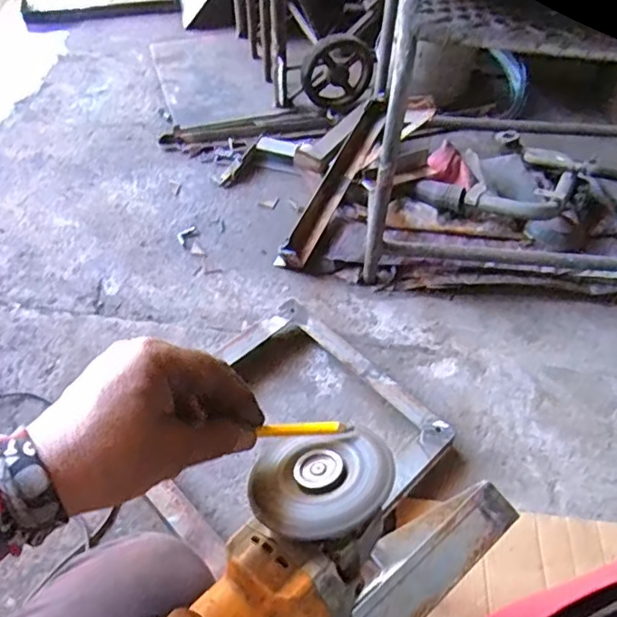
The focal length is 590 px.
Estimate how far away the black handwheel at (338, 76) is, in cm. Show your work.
Endpoints: (338, 33), (338, 111)
Physical span ≈ 19.3 cm
Apparent span = 111 − 33 = 78 px
Depth = focal length × physical span ÷ apparent span = 590 × 19.3 ÷ 78 = 146.0 cm
